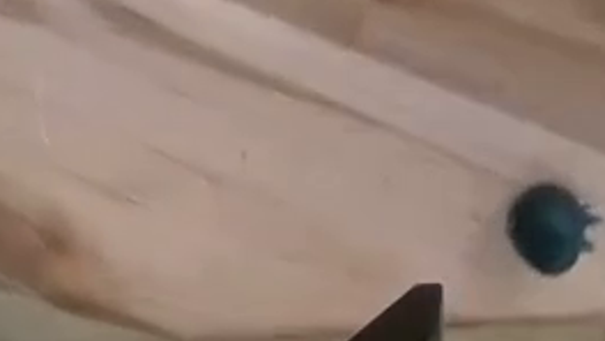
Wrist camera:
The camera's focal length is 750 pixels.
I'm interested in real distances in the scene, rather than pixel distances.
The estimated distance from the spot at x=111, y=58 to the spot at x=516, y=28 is 72 millimetres.
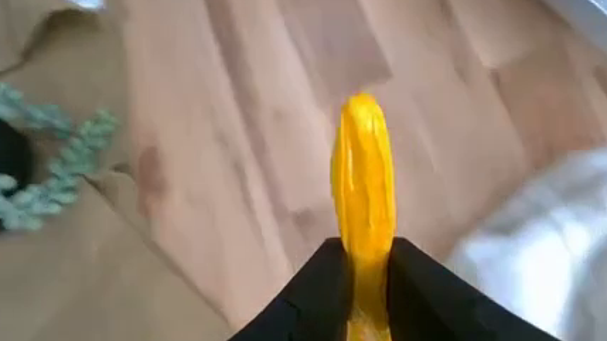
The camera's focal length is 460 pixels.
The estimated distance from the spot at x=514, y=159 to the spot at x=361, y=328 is 155 millimetres.
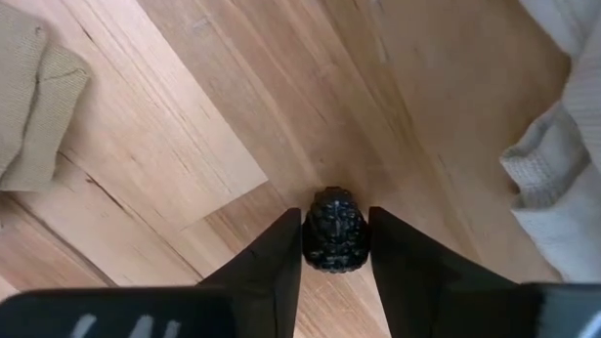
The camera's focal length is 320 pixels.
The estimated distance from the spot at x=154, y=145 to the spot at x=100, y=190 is 34 millimetres.
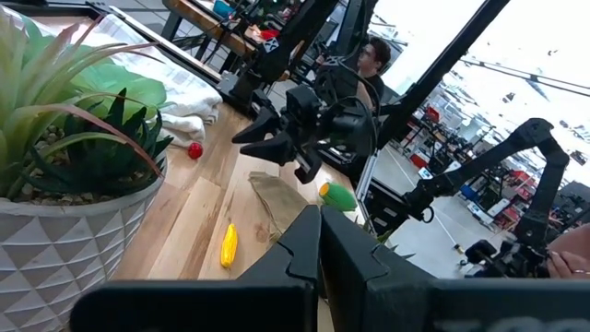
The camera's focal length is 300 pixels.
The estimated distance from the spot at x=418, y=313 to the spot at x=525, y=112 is 4547 millimetres.
